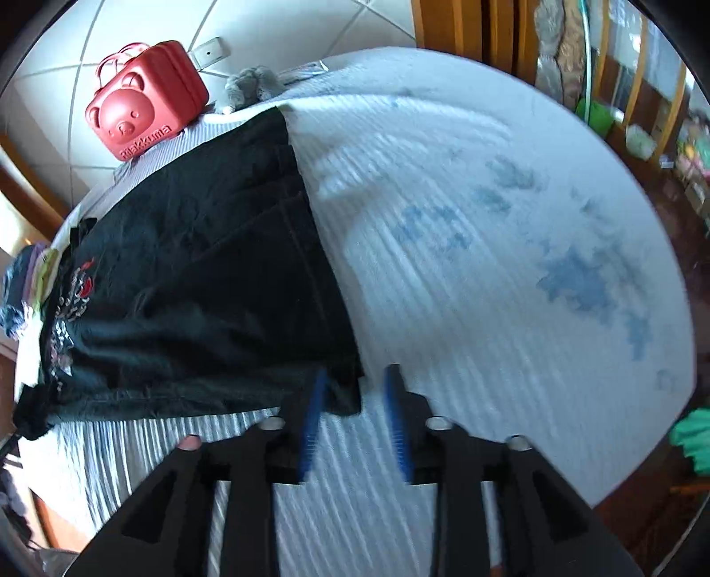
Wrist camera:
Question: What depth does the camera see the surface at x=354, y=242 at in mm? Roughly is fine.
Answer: 199mm.

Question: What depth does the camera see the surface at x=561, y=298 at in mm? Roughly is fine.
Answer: 150mm.

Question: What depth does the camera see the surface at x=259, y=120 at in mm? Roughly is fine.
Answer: 322mm.

